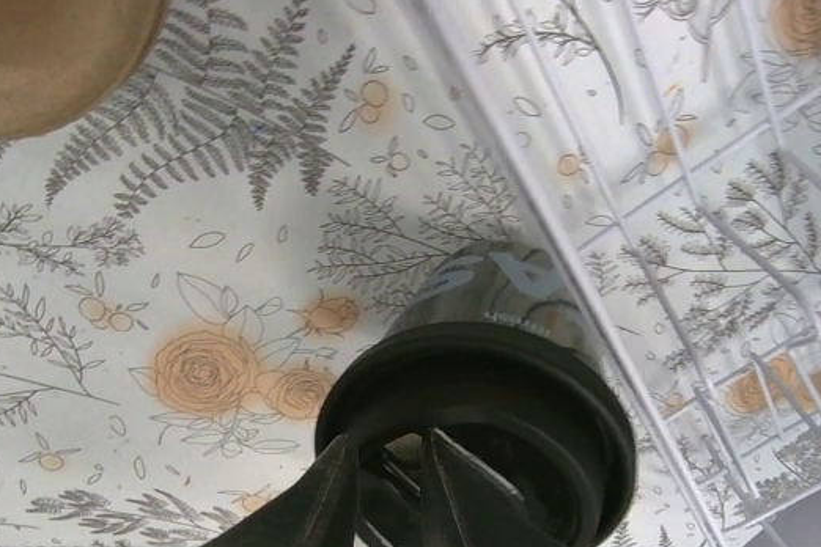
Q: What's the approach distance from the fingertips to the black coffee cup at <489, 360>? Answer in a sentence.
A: The fingertips would draw level with the black coffee cup at <489, 360> after a forward move of 1.4cm.
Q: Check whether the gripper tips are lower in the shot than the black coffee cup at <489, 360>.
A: Yes.
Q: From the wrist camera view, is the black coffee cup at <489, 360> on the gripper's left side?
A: no
